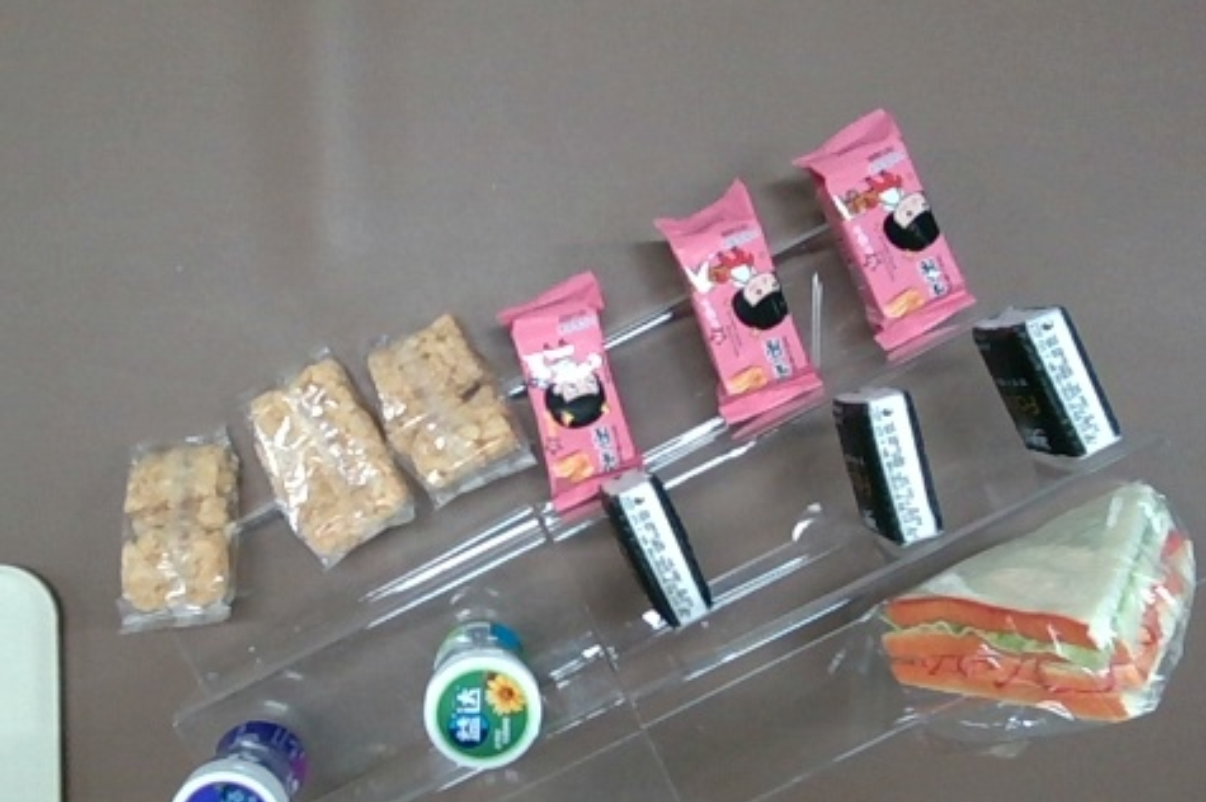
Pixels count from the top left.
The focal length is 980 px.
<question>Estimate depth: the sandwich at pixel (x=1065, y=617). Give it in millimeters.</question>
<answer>About 376 mm</answer>
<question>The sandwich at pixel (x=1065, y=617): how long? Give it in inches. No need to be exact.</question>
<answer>About 5 in</answer>
